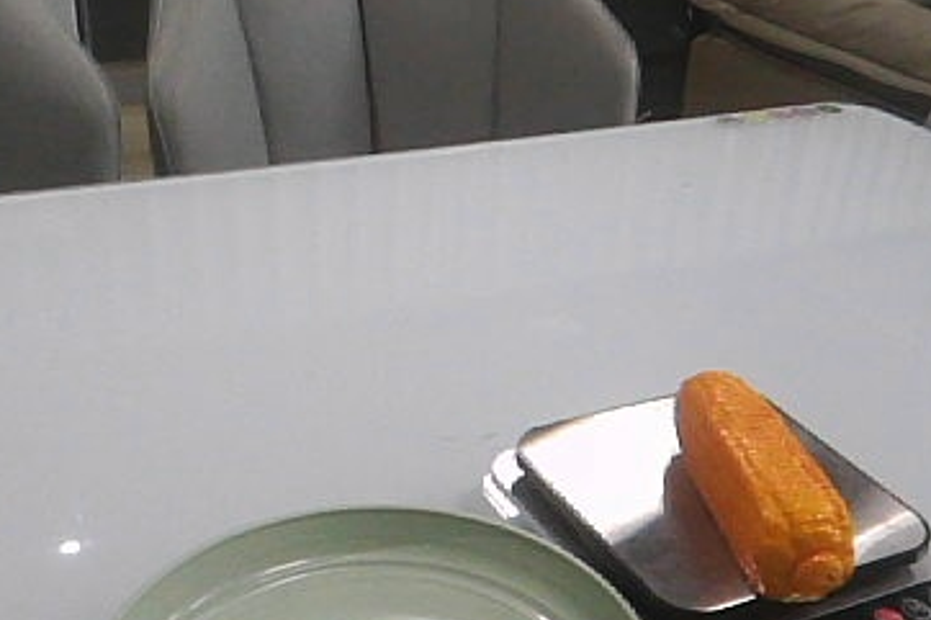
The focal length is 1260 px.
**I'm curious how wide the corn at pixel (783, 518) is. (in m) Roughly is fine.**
~0.04m

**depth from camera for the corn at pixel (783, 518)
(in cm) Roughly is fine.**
~46cm

